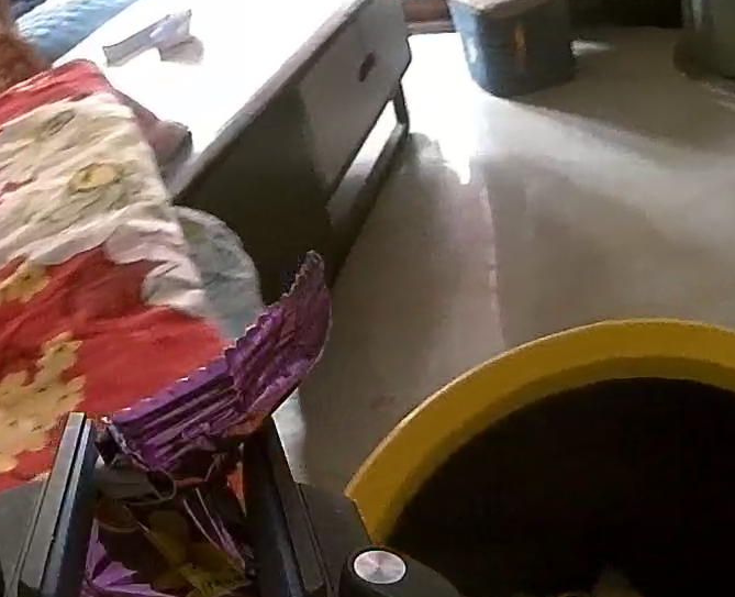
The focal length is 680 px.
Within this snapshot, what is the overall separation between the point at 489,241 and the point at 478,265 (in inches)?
2.70

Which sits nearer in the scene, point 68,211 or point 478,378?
point 478,378

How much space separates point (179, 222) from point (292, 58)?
0.641 meters

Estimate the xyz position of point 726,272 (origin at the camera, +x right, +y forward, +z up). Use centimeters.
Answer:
(62.0, 102.8, 3.6)

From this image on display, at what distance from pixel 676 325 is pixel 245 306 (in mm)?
255

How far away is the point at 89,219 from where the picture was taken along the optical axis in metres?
0.357

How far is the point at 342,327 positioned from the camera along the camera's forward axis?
3.683 feet

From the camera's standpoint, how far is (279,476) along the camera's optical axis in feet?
0.313

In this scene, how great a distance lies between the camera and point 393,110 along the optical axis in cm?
154.2

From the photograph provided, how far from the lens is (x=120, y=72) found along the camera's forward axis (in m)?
1.085

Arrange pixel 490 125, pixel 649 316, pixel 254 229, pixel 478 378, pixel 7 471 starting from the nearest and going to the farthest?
pixel 7 471
pixel 478 378
pixel 254 229
pixel 649 316
pixel 490 125

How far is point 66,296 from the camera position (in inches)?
11.88

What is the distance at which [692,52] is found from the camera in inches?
58.47

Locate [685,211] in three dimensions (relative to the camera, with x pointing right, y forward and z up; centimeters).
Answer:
(60.8, 116.2, 14.9)

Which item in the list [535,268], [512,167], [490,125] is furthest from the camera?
[490,125]

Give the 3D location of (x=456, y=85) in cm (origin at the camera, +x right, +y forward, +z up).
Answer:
(25.7, 172.8, 55.2)

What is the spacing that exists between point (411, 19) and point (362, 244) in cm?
117.1

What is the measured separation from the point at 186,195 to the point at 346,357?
43.4 cm

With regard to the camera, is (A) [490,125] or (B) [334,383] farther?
(A) [490,125]

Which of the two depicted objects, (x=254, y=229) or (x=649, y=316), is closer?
(x=254, y=229)

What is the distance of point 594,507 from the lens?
0.347 metres

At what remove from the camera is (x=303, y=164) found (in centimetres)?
102.6

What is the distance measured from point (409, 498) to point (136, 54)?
111.8 centimetres
